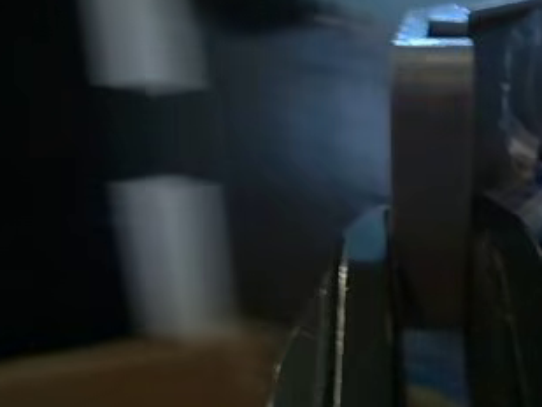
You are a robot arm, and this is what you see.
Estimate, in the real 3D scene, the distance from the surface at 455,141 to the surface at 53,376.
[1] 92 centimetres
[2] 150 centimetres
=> [1] 92 centimetres
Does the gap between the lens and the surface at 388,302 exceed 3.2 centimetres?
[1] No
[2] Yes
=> [2] Yes
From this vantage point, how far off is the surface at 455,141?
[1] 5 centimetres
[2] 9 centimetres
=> [2] 9 centimetres
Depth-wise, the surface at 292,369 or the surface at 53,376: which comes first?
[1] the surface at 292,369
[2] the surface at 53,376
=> [1] the surface at 292,369
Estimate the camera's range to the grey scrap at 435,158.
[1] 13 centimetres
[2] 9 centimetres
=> [2] 9 centimetres
